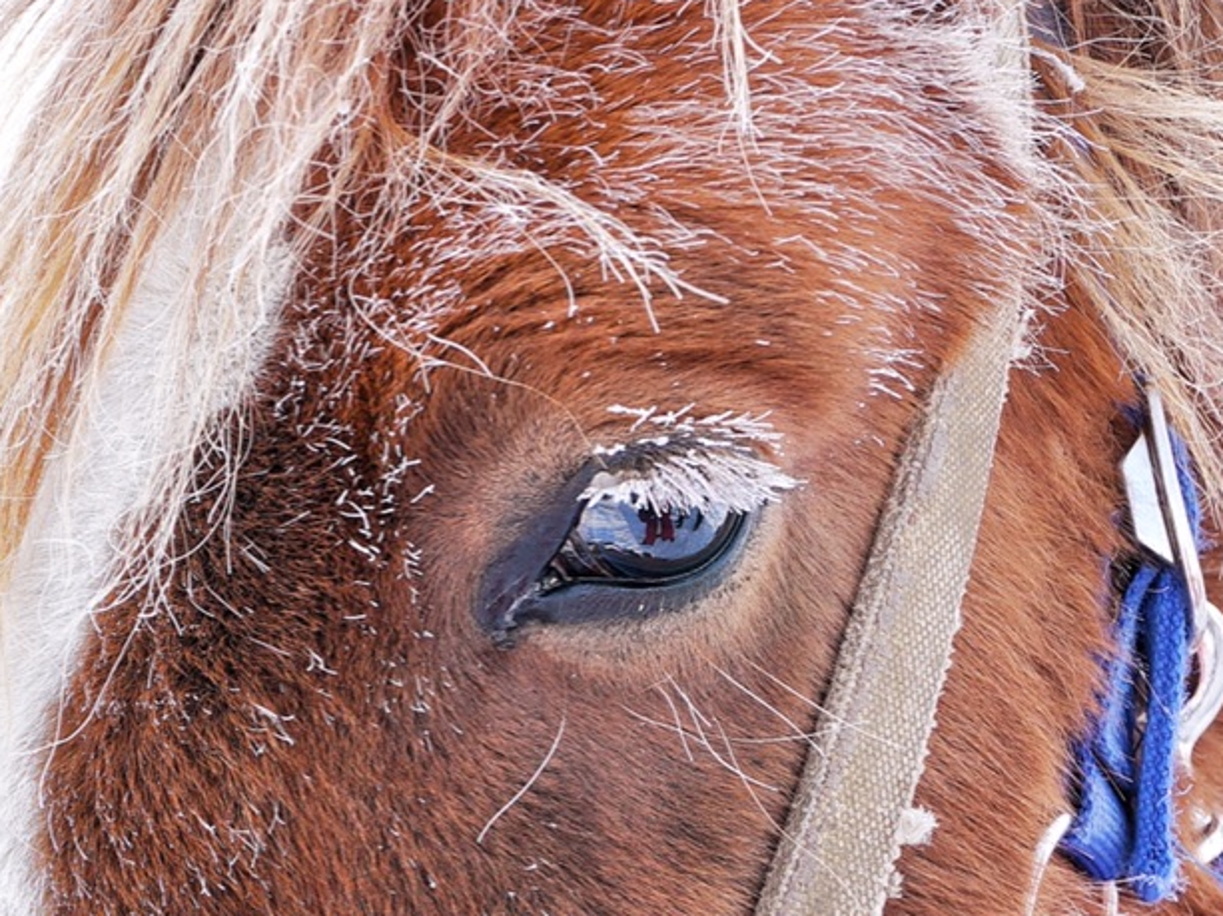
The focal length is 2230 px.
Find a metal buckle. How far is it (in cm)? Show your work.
Location: (1178, 547)
Opposite edges: (1150, 380), (1212, 729)
Span in the image = sqrt((1212 - 1150)**2 + (729 - 380)**2) = 354 px
Physical span ~ 6.8 cm
Distance from the camera = focal length * physical span / span in the image = 2230 * 6.8 / 354 = 42.8 cm
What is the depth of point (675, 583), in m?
0.384
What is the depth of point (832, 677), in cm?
38.8
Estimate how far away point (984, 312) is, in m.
0.406
